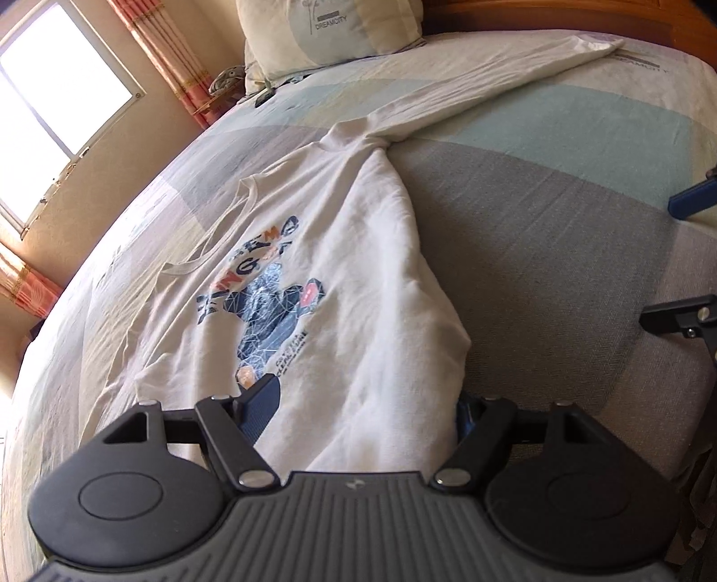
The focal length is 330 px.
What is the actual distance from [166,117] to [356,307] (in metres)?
2.463

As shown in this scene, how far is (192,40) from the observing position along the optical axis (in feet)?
5.242

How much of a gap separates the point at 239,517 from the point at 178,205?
28.29 inches

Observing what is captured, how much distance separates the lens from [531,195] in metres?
0.220

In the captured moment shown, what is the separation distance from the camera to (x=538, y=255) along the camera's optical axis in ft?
0.630

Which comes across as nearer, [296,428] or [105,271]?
[296,428]

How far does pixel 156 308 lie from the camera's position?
0.385m

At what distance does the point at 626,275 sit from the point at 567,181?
0.319ft

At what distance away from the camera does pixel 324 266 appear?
26.6 centimetres

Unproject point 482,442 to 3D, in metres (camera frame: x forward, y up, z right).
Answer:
(0.071, -0.034, 0.031)

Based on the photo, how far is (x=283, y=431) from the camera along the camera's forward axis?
0.199 metres

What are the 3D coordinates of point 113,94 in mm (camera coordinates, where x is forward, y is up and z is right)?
(1571, 1500, -1738)

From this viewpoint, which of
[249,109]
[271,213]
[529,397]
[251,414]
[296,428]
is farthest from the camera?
[249,109]

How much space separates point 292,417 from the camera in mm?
202

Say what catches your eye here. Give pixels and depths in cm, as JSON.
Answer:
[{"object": "pillow", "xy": [331, 32], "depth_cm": 62.8}, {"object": "white long-sleeved shirt", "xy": [358, 250], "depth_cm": 25.3}]

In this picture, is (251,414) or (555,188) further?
(555,188)

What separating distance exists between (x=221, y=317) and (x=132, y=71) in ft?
8.166

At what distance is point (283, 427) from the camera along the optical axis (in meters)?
0.201
